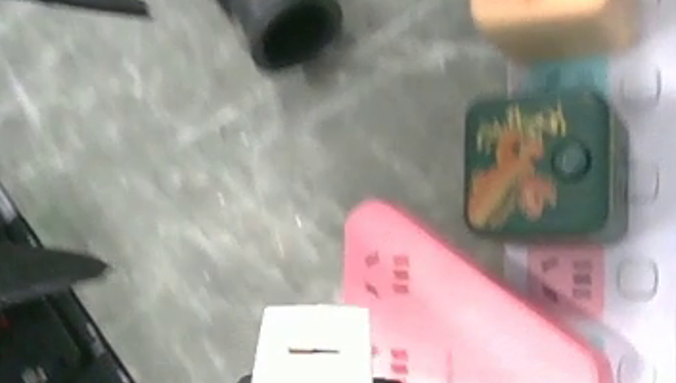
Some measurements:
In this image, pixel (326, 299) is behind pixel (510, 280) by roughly seven centimetres.
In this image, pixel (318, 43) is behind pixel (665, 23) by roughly nine centimetres.
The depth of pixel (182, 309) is forty-nine centimetres.
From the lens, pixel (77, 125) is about fifty-four centimetres away.
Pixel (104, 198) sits fifty-three centimetres from the camera.
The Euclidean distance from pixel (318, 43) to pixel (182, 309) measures seventeen centimetres.
